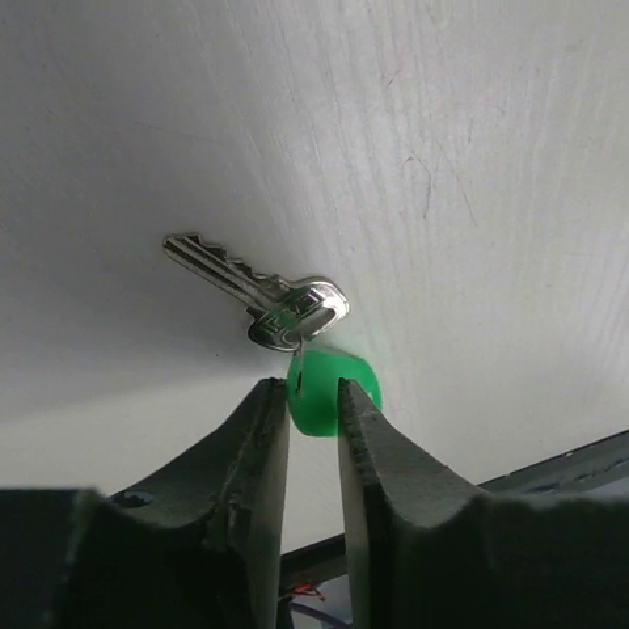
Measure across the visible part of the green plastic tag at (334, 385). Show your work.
Physical size ≈ 2.3 cm
Edge pixels: (334, 350), (334, 435)
Size in pixels = 435 - 350 = 85 px
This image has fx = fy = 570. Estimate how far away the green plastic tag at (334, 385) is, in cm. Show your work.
Depth = focal length · physical size / size in pixels = 570 · 2.3 / 85 = 15.4 cm
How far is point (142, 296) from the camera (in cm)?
12.2
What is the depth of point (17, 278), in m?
0.108
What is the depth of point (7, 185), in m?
0.091
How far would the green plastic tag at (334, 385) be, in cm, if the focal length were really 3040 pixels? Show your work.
Depth = focal length · physical size / size in pixels = 3040 · 2.3 / 85 = 82.3 cm
